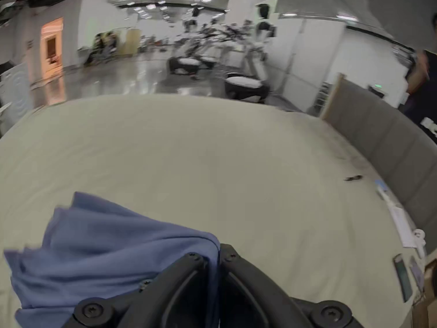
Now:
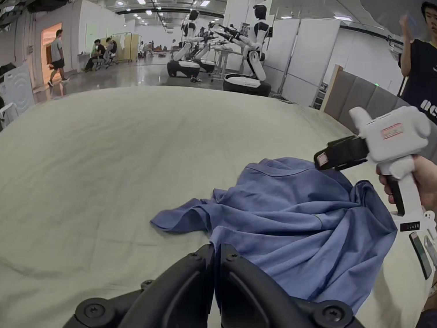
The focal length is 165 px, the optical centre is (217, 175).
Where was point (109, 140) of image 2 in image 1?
[106, 165]
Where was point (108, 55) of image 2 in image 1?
[108, 50]
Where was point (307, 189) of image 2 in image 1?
moved
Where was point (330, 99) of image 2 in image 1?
[330, 109]
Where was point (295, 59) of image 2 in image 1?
[297, 60]
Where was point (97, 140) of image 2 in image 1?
[95, 165]
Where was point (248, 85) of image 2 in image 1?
[248, 86]
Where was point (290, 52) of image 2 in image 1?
[293, 52]
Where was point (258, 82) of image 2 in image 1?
[258, 82]
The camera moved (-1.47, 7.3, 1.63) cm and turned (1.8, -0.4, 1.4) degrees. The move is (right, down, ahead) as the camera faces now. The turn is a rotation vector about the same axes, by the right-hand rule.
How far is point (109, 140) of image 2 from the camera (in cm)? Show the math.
Match in image 1: (106, 165)
Lens distortion: too large to triangulate
Depth by eye ≈ 32.0 cm
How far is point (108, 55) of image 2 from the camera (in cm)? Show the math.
Match in image 1: (108, 50)
Lens distortion: too large to triangulate
Depth by eye ≈ 425.1 cm
